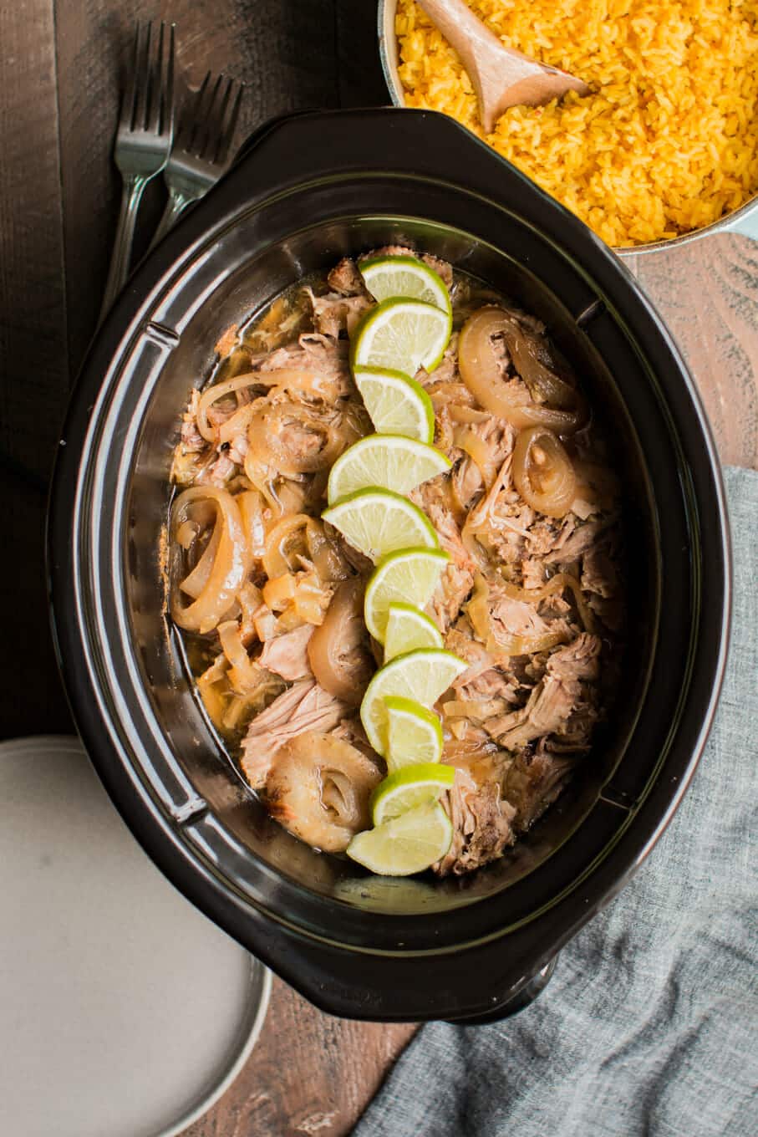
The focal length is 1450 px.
If you measured the lime slice at (384,465) with a tape, what would you get along its longest side?
Options: 4.6 centimetres | 7.0 centimetres | 3.1 centimetres | 10.7 centimetres
Answer:
4.6 centimetres
Could you tell me the width of the metal fork at (141,139)?
Options: 1.5 centimetres | 0.9 centimetres | 2.5 centimetres
Answer:
2.5 centimetres
Ignore everything else; how wide is the black ceramic slow cooker insert?
Options: 25.5 centimetres | 13.0 centimetres | 50.1 centimetres
Answer:
25.5 centimetres
How long does the caramelized onion slice at (212,561) measure from end to end?
Options: 2.9 centimetres | 5.9 centimetres
Answer:
5.9 centimetres
